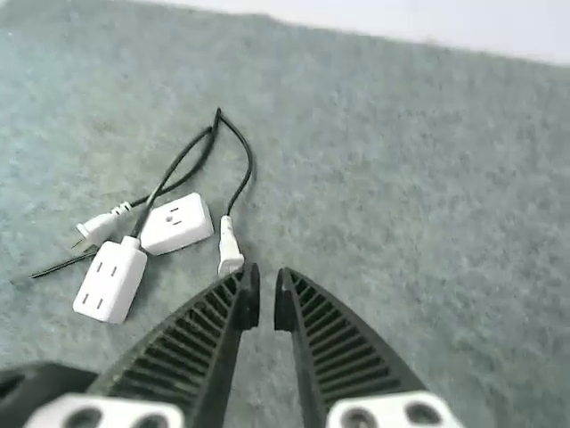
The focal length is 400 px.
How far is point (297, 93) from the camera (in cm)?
39.5
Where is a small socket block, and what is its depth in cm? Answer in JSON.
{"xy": [175, 223], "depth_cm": 28.6}
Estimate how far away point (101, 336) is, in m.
0.268
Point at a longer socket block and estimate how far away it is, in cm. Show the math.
Pixel: (109, 278)
Edge pixels: (96, 318), (129, 236)
Apparent span = sqrt((129 - 96)**2 + (318 - 236)**2) = 88 px
Real span ~ 5.8 cm
Distance = focal length * real span / apparent span = 400 * 5.8 / 88 = 26.4 cm
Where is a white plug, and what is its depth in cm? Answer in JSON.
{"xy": [229, 251], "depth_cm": 26.9}
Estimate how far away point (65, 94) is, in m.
0.447
